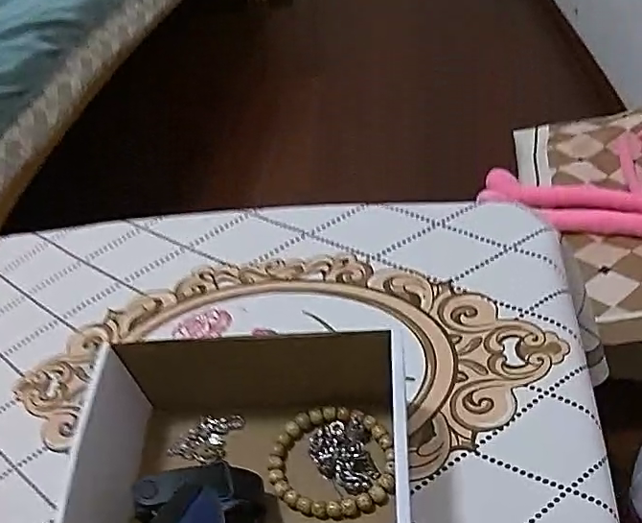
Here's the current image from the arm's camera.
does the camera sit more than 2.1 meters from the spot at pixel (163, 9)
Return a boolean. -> False
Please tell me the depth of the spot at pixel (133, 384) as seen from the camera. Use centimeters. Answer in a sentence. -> The camera sees the spot at pixel (133, 384) at a depth of 36.5 centimeters.
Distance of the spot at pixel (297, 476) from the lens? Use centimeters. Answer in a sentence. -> In this image, the depth of the spot at pixel (297, 476) is roughly 33.5 centimeters.
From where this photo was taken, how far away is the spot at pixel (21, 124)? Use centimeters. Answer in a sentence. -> From the lens, the spot at pixel (21, 124) is about 80.2 centimeters away.
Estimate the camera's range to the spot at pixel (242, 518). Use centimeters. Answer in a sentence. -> The range from the camera to the spot at pixel (242, 518) is 30.2 centimeters.
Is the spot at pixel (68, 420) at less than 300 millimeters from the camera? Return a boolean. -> False
